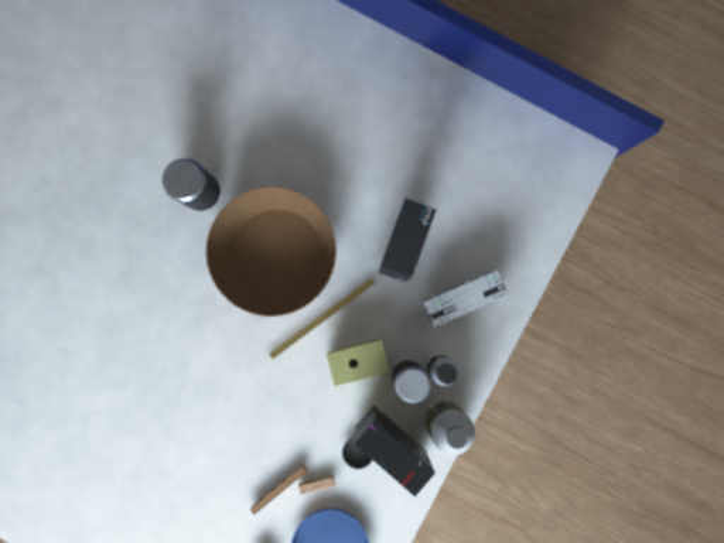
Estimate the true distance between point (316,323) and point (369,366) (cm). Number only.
12.5
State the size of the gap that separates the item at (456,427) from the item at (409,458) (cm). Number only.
2.3
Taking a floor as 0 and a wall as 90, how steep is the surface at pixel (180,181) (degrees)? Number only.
0
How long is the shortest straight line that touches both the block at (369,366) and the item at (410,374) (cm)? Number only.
0.7
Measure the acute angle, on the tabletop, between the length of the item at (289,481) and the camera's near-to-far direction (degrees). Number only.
56
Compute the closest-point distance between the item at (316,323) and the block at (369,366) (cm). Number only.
4.4
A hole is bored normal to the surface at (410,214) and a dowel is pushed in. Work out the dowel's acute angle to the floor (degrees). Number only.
90
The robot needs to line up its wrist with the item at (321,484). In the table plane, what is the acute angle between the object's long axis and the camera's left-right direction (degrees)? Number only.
14
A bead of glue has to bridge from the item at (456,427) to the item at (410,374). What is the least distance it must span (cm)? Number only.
3.6
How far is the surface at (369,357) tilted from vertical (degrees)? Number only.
90
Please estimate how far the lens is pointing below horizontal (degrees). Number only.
87
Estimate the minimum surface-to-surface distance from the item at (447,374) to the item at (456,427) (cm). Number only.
3.3
